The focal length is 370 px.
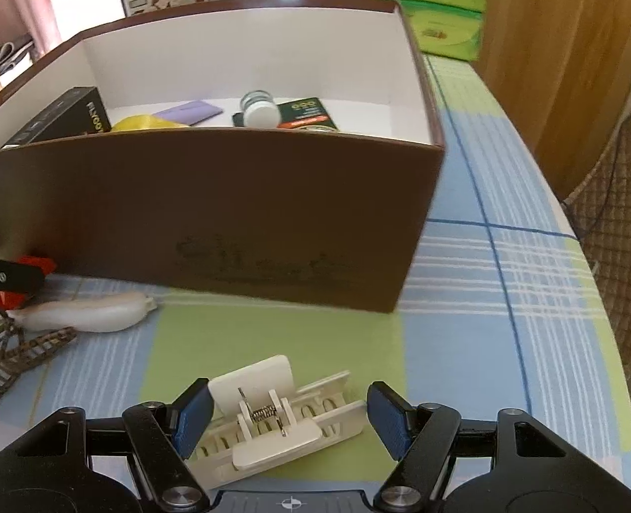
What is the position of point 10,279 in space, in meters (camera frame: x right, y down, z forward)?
(-0.180, 0.008, 0.167)

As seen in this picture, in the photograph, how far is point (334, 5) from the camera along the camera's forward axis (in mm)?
283

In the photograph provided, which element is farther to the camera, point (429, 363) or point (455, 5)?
point (455, 5)

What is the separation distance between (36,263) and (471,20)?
0.564 m

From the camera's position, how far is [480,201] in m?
0.277

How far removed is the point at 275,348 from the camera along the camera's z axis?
20.2cm

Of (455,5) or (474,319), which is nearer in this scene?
(474,319)

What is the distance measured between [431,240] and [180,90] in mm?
312

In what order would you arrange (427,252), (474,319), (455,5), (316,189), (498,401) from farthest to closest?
(455,5), (427,252), (474,319), (498,401), (316,189)

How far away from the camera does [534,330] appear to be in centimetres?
20.7

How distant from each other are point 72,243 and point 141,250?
55 mm

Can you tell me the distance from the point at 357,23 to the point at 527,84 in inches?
19.73

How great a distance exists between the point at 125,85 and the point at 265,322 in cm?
34.3

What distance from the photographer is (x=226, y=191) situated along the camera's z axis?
154 millimetres

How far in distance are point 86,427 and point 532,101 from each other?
2.718 ft

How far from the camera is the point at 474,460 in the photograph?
5.76 inches

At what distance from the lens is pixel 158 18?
30.0 centimetres

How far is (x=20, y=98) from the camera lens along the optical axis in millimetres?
246

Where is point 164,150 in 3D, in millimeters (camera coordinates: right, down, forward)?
(-60, -44, 139)

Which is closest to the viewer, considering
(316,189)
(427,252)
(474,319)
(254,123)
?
(316,189)

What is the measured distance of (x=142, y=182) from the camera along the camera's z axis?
0.509 feet

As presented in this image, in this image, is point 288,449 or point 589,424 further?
point 589,424

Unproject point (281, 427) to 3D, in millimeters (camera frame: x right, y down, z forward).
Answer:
(-12, 62, 126)
